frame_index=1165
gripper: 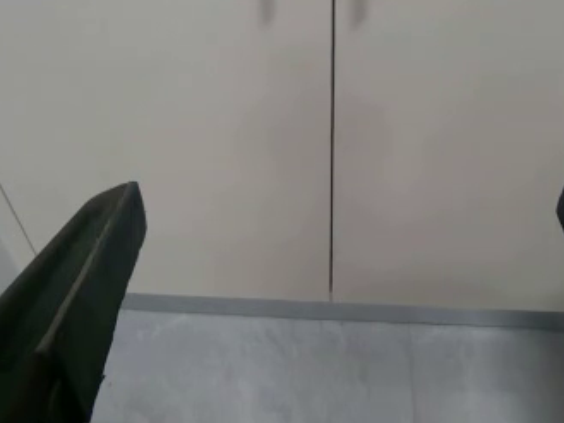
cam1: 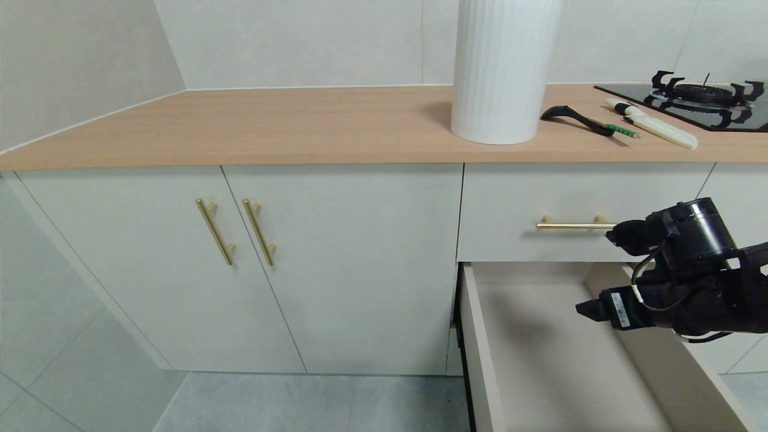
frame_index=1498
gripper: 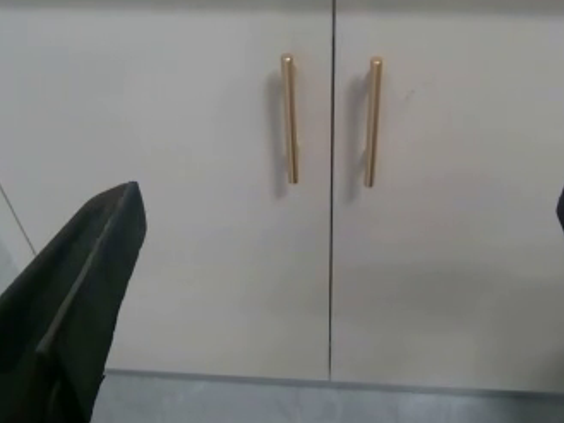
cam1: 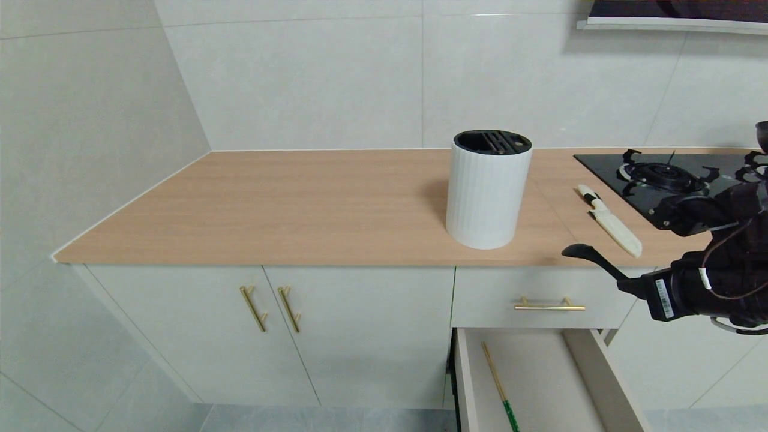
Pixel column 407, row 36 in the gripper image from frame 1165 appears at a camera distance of 19.9 in.
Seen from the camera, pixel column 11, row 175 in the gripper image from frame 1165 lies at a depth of 26.3 in.
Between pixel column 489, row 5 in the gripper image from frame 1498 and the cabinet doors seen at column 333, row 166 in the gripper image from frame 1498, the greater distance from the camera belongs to the cabinet doors seen at column 333, row 166 in the gripper image from frame 1498.
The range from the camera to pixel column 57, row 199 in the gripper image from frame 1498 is 26.8 in.
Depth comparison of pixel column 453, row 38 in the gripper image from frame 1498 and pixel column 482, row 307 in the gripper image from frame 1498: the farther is pixel column 482, row 307 in the gripper image from frame 1498.
